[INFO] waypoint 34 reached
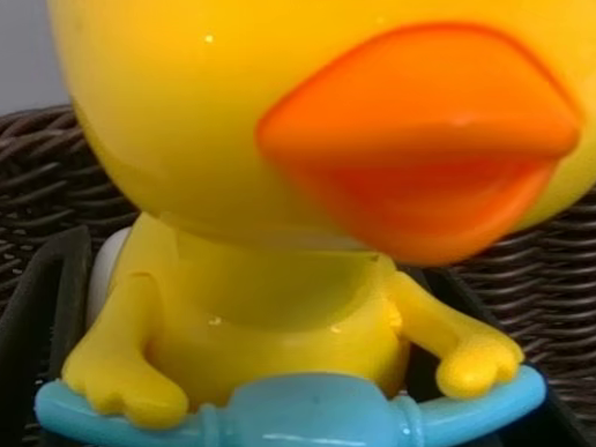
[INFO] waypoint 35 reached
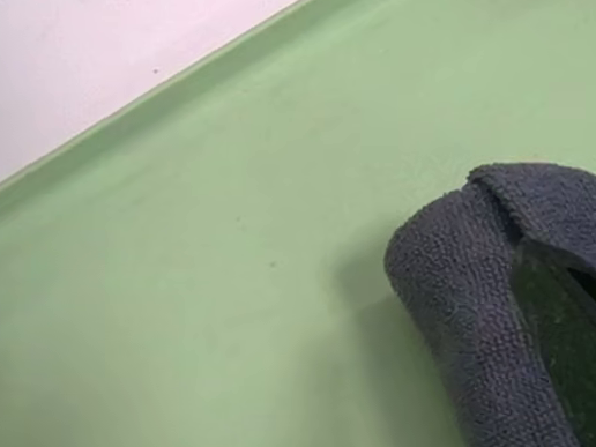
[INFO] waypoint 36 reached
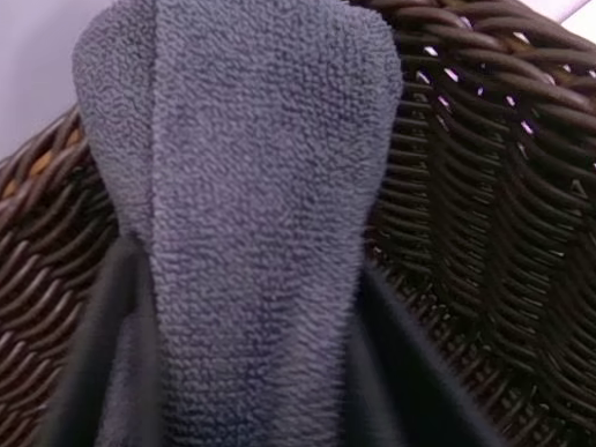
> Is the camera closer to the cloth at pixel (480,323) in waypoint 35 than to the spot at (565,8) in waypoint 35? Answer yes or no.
Yes.
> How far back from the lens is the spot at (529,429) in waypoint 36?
21.6 centimetres.
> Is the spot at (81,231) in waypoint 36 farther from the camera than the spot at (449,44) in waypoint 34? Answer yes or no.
Yes.
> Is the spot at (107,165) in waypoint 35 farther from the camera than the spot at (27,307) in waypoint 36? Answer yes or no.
Yes.
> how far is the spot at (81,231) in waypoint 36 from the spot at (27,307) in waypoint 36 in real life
2.8 centimetres.
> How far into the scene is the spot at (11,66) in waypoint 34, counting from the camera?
18.1 centimetres.
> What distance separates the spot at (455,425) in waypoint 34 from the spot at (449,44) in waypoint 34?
4.9 centimetres.
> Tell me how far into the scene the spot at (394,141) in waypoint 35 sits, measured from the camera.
24.0 centimetres.
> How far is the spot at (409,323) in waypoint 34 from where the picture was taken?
11.5 centimetres.
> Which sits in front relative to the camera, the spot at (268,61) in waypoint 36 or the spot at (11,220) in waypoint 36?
The spot at (268,61) in waypoint 36.
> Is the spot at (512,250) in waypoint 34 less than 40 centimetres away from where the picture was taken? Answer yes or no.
Yes.
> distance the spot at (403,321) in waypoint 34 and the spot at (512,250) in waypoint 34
10.7 centimetres.
